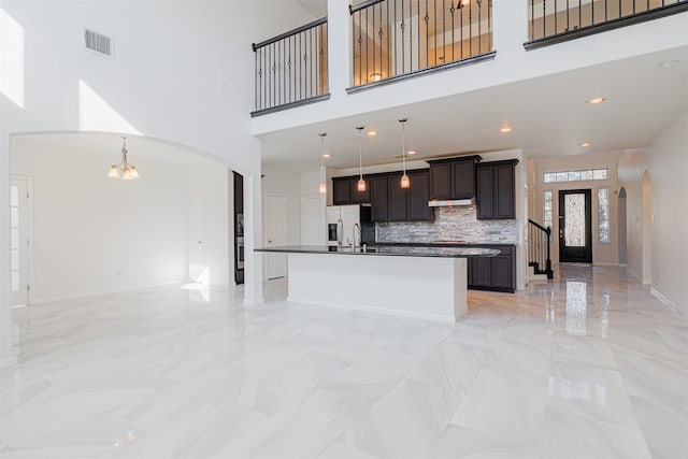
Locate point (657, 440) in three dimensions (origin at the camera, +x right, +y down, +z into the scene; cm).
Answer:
(182, 122, 212)

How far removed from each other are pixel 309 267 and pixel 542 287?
4.67 metres

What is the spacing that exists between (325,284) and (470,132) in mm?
3258

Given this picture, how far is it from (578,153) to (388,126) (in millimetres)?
4584

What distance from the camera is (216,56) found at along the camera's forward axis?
17.7 ft

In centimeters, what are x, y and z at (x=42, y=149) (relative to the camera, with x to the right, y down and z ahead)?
(-522, -138, 631)

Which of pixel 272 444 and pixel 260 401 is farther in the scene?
pixel 260 401

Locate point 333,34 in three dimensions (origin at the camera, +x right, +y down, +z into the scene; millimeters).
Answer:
(-139, -2641, 4949)

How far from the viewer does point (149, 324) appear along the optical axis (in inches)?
188

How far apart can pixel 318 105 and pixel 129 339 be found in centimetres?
371

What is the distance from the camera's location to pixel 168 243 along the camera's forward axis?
8234mm

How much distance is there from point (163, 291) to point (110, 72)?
173 inches

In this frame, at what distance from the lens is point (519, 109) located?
14.7ft

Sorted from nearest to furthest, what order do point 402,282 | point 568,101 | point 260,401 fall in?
point 260,401 < point 568,101 < point 402,282

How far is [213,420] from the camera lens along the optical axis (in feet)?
7.68

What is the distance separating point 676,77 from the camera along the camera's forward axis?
358 cm

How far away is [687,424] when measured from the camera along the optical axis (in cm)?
228

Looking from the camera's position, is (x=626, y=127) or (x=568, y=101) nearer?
(x=568, y=101)

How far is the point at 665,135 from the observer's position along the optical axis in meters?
5.57

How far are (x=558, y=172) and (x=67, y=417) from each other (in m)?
13.2

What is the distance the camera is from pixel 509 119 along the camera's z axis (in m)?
4.93

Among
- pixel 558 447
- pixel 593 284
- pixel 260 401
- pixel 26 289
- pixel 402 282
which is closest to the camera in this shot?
pixel 558 447
